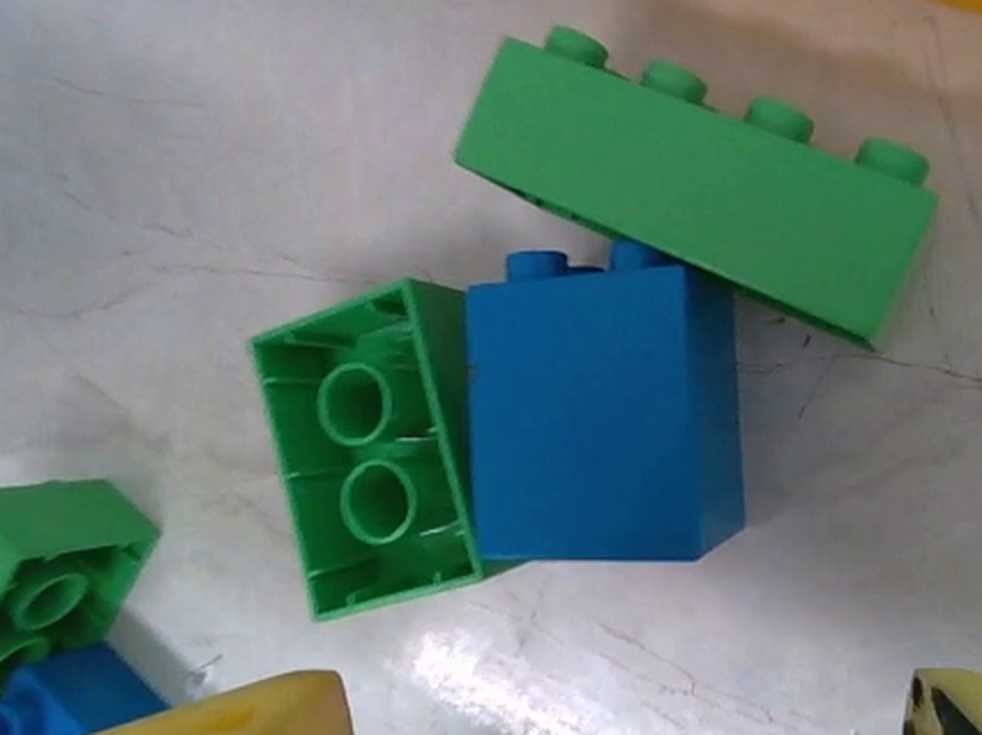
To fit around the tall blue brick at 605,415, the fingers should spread four centimetres.
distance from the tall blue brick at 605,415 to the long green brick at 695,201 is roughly three centimetres
